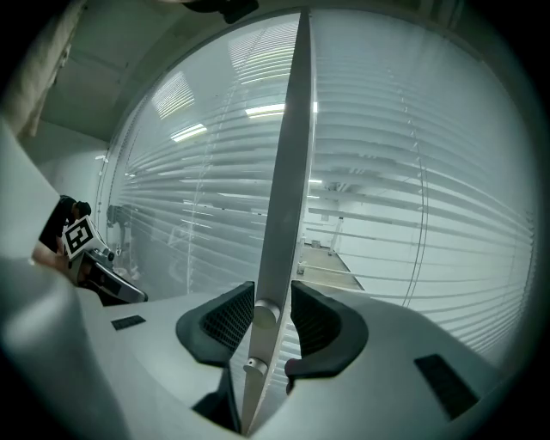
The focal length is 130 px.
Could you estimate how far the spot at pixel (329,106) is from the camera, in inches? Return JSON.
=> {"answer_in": 5.0}
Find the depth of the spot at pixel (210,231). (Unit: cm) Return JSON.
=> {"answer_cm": 19.7}
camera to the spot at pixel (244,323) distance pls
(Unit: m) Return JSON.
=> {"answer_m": 0.084}
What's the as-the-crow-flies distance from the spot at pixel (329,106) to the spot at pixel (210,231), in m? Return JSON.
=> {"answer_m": 0.248}
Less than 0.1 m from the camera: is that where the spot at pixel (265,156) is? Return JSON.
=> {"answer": false}
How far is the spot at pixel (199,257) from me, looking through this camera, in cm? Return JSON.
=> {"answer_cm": 20.2}
